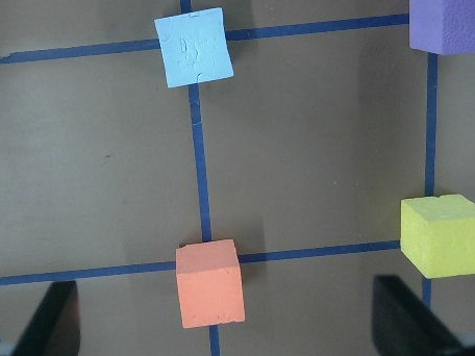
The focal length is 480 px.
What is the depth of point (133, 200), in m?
0.507
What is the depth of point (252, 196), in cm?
50.7
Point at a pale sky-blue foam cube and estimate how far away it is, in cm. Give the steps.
Position in the image: (192, 39)
Edge pixels: (188, 14), (200, 81)
Span in pixels = √((200 − 188)² + (81 − 14)²) = 68 px
True span ≈ 5.8 cm
Depth = focal length × true span ÷ span in pixels = 480 × 5.8 ÷ 68 = 40.9 cm
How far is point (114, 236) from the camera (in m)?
0.516
